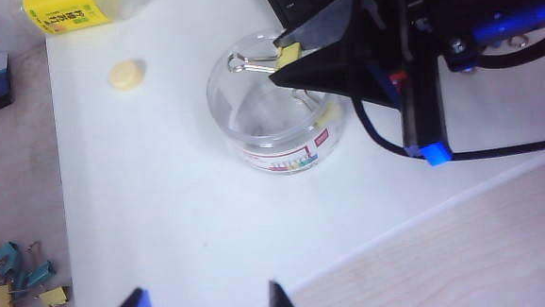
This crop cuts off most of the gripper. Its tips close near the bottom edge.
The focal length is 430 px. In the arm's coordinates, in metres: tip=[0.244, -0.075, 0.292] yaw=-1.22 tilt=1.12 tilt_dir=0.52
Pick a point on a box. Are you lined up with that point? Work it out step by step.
Box: pixel (272, 102)
Going straight down, the gripper lands: below the image
Offset right in the image: about -0.041 m
Offset up in the image: about 0.215 m
Image right, in the arm's axes = (cos(yaw), sin(yaw)) = (cos(-1.22), sin(-1.22)) = (0.344, -0.939)
Image up, in the arm's axes = (-sin(yaw), cos(yaw)) = (0.939, 0.344)
Move = offset right * image right + offset up * image up = -0.041 * (0.344, -0.939) + 0.215 * (0.939, 0.344) = (0.188, 0.112) m
Goal = tip + move = (0.244, -0.075) + (0.188, 0.112) = (0.432, 0.037) m
Length of the move = sqrt(0.188^2 + 0.112^2) = 0.219 m
Lined up (within 0.02 m)? 0.219 >= 0.02, so no
